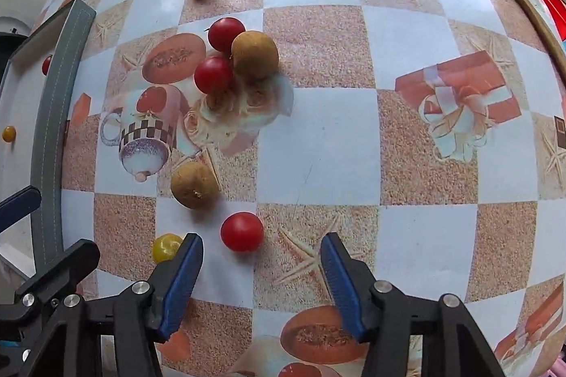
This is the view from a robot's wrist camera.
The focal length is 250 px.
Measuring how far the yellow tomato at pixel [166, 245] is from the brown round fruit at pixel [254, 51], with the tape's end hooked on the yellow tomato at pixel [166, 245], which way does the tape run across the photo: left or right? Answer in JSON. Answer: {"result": "right"}
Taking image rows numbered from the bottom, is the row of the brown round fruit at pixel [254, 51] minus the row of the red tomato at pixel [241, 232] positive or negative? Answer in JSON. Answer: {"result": "positive"}
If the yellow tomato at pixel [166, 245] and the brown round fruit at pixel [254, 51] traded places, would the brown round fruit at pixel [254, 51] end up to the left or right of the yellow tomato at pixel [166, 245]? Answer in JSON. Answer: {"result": "left"}
